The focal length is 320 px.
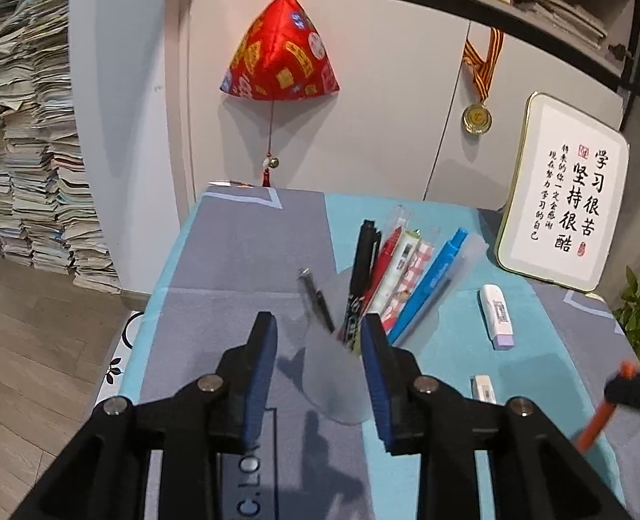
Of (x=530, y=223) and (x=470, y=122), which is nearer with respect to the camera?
(x=530, y=223)

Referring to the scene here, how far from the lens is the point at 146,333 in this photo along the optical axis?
246mm

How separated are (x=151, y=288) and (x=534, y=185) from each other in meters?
0.895

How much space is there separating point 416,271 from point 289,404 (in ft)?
0.440

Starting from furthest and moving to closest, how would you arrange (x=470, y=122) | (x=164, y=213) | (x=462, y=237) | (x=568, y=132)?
(x=164, y=213) → (x=470, y=122) → (x=568, y=132) → (x=462, y=237)

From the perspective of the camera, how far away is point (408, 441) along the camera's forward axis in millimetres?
66

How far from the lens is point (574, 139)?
0.307 m

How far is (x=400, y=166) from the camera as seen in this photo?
64.7 cm

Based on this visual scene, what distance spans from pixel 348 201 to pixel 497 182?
0.446 metres

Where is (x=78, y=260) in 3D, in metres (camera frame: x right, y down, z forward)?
(-0.788, 0.014, 0.837)

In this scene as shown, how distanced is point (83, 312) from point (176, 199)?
0.558 m

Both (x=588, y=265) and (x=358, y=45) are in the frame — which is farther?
(x=358, y=45)

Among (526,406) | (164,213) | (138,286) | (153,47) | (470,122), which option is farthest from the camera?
(138,286)

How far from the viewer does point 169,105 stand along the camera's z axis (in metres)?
0.502

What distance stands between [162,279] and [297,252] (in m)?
0.147

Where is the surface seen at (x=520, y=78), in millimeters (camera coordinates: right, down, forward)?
(420, -373, 498)

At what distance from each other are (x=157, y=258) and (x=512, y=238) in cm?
75.4

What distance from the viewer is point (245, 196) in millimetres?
427

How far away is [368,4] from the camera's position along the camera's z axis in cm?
42.8

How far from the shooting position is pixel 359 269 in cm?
19.8

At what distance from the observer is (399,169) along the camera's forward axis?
653mm

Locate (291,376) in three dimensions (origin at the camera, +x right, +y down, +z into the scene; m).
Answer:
(-0.022, 0.092, 0.242)

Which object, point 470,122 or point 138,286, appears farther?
point 138,286
